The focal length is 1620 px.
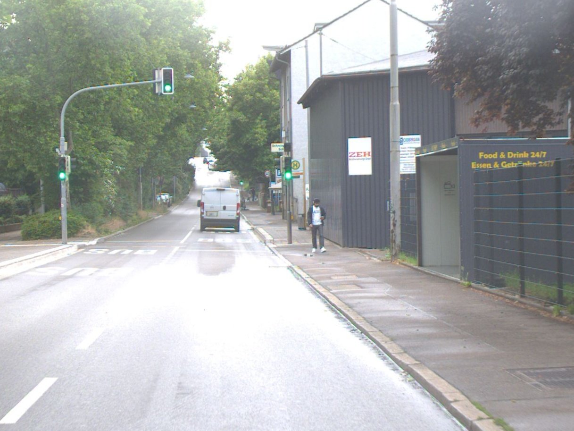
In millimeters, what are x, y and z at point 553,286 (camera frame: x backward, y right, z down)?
(-24001, 3931, 1041)

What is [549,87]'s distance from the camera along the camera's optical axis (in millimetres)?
19014

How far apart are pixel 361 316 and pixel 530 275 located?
4882 millimetres

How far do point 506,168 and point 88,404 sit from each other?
1384 centimetres

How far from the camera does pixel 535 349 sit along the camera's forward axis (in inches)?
631

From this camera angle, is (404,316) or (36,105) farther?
(36,105)

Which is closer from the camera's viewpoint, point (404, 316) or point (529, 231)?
point (404, 316)

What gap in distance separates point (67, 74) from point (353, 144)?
1617 cm

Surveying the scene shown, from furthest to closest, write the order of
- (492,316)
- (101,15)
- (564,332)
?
(101,15) > (492,316) > (564,332)

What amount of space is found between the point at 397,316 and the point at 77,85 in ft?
152

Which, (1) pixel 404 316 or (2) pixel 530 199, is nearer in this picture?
(1) pixel 404 316

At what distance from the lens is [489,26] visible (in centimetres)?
2145

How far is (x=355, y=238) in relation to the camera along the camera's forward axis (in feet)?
180

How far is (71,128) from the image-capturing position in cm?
6728

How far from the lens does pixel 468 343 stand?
1715cm

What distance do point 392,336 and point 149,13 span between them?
1886 inches

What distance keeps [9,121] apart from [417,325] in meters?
47.5

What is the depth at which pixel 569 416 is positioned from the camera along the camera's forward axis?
11.0 m

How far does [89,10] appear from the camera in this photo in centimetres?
6418

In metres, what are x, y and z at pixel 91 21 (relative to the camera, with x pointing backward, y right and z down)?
(-64.00, -7.76, -7.67)

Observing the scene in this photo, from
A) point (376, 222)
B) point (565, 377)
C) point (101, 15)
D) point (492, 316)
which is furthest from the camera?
point (101, 15)

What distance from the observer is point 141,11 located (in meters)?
65.1

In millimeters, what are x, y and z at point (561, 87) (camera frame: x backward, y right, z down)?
(-19046, 3215, -1491)
